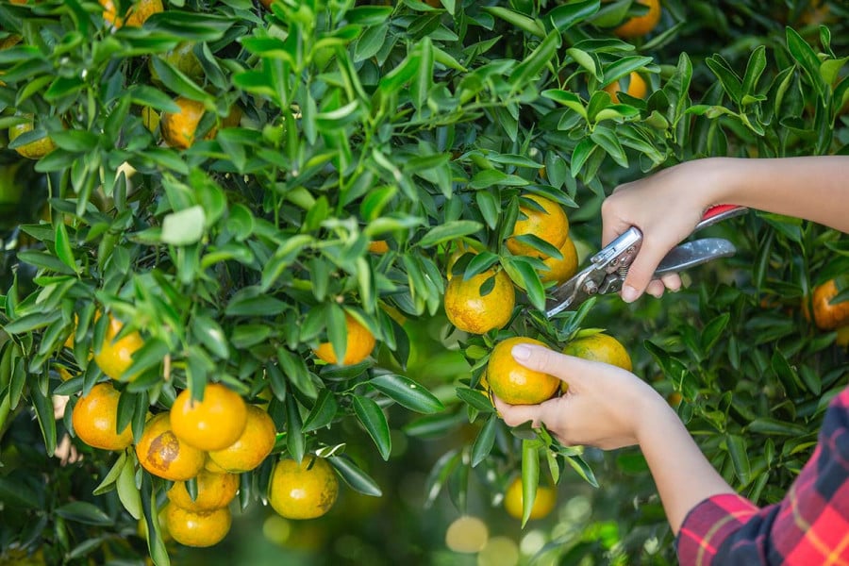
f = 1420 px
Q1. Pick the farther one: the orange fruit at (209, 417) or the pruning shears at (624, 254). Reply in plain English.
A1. The pruning shears is further.

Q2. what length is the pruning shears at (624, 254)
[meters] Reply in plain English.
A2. About 0.21 meters.

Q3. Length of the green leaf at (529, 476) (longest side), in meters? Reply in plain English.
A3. Around 0.08 meters long.

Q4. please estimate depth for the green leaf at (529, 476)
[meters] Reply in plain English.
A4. Depth: 1.26 meters.

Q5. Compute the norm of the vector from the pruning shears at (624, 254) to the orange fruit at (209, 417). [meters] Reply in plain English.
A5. Roughly 0.41 meters.

